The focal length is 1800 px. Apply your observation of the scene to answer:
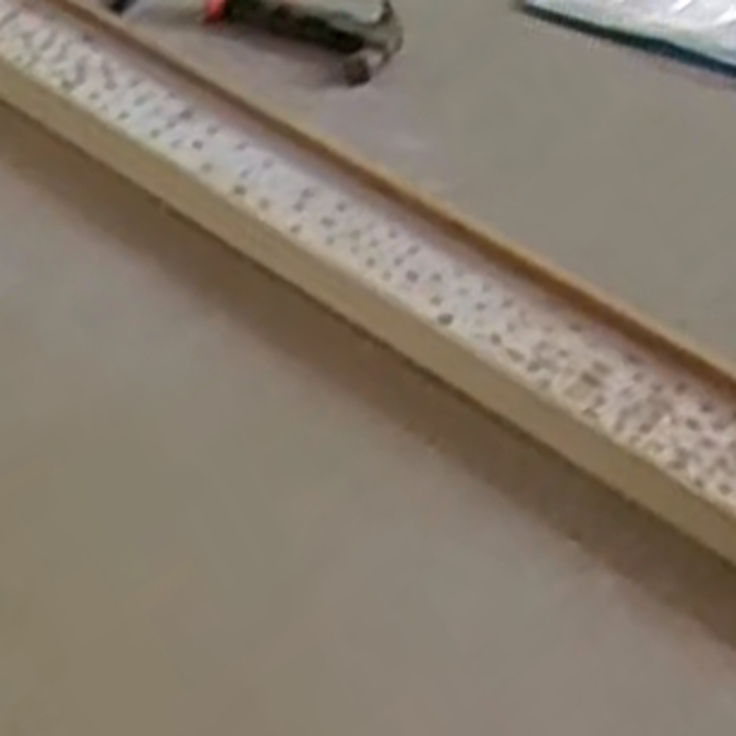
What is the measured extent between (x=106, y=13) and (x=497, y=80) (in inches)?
11.55

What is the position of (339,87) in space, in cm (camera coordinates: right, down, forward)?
(-2.1, -20.6, 132.1)

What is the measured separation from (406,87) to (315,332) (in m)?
0.301

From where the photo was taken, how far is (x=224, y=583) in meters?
0.927

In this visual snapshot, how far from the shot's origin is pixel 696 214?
1.296m

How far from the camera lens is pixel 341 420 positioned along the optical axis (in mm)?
1036

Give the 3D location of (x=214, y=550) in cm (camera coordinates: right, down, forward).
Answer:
(-8.0, 9.5, 94.3)

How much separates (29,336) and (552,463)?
318mm

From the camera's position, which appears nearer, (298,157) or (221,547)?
(221,547)

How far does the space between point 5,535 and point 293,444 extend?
172 mm

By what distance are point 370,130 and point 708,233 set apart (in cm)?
25.1

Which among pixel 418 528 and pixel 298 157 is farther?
pixel 298 157

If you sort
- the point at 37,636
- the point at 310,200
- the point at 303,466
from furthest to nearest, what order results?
the point at 310,200 > the point at 303,466 > the point at 37,636

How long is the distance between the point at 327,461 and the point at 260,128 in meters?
0.313

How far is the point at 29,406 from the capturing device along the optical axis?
1022mm

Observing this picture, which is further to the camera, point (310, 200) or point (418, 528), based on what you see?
point (310, 200)

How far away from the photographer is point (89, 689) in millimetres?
863

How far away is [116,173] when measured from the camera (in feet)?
3.945

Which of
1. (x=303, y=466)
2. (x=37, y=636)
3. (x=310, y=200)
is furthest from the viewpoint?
(x=310, y=200)

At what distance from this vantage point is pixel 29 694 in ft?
2.810

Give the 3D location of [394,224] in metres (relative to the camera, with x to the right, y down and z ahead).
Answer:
(0.017, -0.093, 1.159)

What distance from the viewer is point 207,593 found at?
0.920 meters

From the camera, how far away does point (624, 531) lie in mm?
998
